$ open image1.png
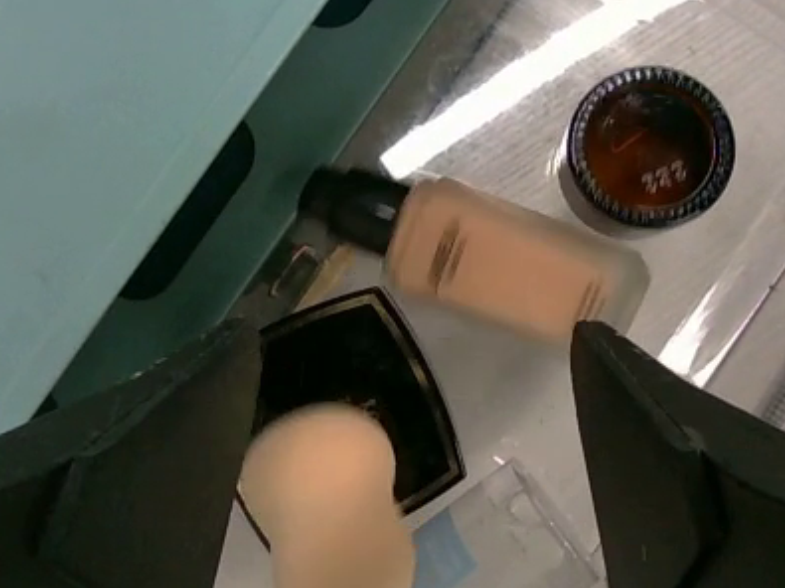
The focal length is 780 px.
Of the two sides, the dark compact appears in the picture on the right.
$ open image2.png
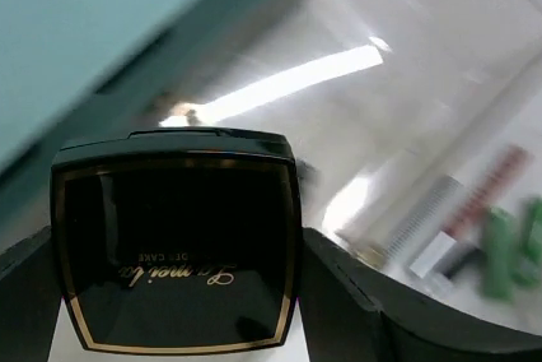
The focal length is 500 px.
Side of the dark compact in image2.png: left.
